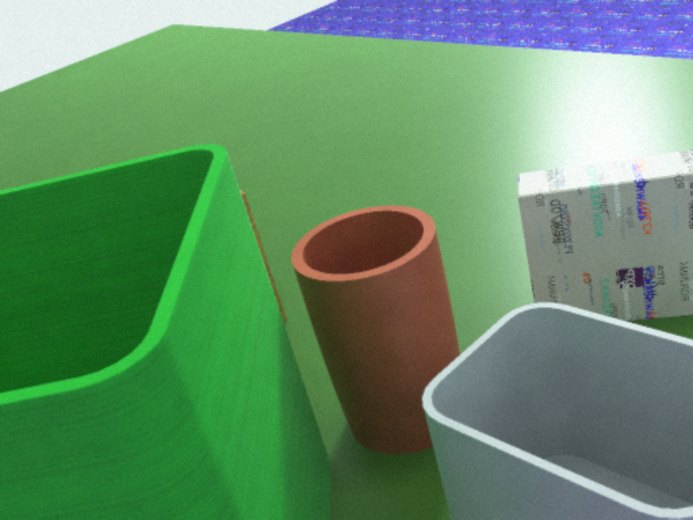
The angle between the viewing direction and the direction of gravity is 62 deg.
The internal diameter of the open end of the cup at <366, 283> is 5 cm.
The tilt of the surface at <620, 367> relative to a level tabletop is 90 deg.
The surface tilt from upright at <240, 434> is 0 deg.
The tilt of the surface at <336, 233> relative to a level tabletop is 90 deg.
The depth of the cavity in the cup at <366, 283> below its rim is 9 cm.
